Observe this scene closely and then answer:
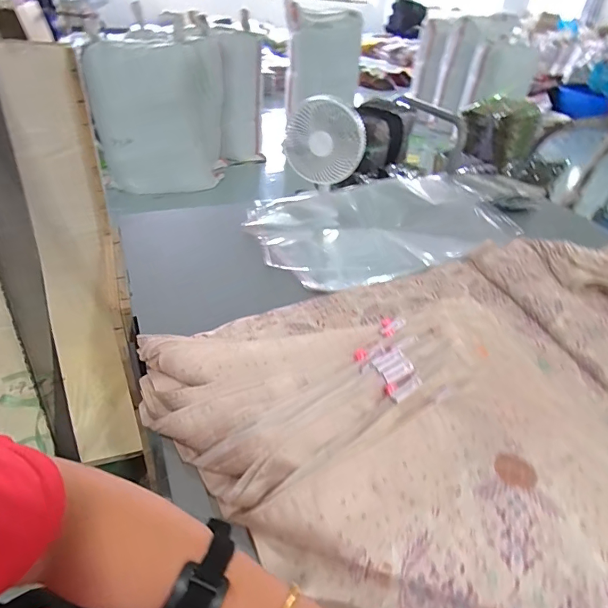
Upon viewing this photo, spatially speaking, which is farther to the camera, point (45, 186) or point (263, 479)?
point (45, 186)

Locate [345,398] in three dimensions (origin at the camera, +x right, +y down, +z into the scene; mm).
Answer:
(49, 110, 497)

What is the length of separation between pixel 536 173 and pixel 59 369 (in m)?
1.692

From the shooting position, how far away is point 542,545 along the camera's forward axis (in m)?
0.410

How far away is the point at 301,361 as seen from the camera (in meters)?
0.582

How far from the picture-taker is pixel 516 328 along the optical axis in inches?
27.75

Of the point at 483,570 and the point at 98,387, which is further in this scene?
the point at 98,387

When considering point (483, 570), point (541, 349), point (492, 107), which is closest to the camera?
point (483, 570)

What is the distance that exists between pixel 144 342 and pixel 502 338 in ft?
1.722

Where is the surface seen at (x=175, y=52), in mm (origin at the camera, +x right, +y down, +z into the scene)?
(-730, -1431, 2443)

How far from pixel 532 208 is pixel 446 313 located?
68.7cm

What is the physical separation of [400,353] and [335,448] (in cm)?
15.8

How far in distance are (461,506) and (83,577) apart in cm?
34.5

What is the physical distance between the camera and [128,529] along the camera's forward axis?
30.6cm

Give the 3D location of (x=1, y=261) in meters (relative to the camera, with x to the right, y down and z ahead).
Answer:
(-0.625, -0.089, 0.885)

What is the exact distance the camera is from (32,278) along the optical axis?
36.42 inches

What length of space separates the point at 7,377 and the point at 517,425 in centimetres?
110.4

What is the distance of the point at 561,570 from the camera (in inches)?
15.71

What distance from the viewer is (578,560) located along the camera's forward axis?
15.76 inches

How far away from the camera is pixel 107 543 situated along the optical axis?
29.6 centimetres

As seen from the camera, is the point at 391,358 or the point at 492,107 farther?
the point at 492,107

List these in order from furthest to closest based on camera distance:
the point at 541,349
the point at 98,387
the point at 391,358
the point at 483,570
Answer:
the point at 98,387, the point at 541,349, the point at 391,358, the point at 483,570

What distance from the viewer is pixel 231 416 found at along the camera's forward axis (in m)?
0.494
